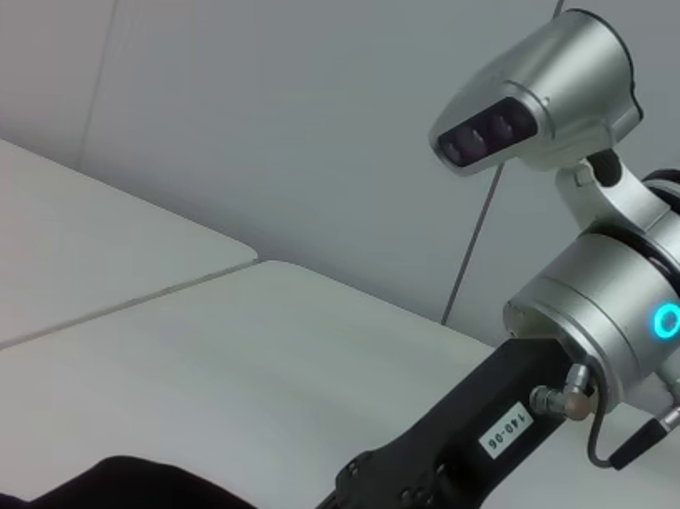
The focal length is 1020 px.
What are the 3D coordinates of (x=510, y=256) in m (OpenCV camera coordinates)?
(0.145, 0.001, 0.866)

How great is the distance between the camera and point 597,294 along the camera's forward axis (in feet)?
1.33

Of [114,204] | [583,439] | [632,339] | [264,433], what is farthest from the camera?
[114,204]

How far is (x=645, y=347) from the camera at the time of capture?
402mm

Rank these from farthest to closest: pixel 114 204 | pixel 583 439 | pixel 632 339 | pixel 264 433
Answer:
pixel 114 204
pixel 583 439
pixel 264 433
pixel 632 339

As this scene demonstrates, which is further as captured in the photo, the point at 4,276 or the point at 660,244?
the point at 4,276

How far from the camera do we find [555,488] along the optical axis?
0.62 meters

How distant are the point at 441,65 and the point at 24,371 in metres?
0.45

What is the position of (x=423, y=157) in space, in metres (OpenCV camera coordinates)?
(0.072, -0.083, 0.873)

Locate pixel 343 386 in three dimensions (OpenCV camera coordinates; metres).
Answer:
(0.002, 0.087, 0.670)

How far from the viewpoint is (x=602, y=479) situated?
25.64 inches

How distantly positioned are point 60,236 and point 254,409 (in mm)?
268

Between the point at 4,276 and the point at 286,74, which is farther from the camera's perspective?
the point at 286,74

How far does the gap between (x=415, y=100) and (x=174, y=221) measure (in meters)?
0.24

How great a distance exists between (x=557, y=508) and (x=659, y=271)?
23.1cm

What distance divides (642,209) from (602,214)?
1.7 centimetres

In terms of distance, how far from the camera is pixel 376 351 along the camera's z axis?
0.75 metres

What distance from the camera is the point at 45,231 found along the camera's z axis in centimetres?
77.5

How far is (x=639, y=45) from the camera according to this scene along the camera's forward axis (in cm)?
80.2

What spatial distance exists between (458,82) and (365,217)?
144 millimetres

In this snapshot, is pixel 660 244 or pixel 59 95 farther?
pixel 59 95

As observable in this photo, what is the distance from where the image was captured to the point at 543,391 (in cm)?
38.5

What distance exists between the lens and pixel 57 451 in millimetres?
482
